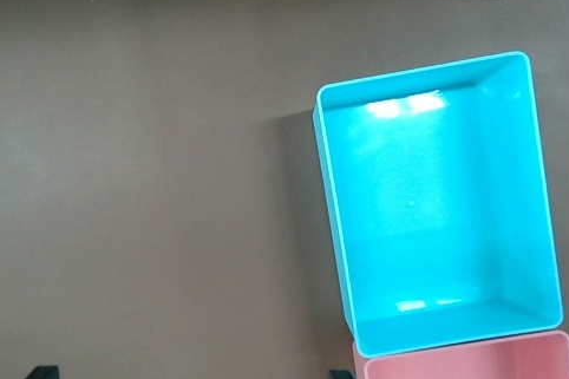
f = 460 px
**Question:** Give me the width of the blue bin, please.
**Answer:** 250 mm

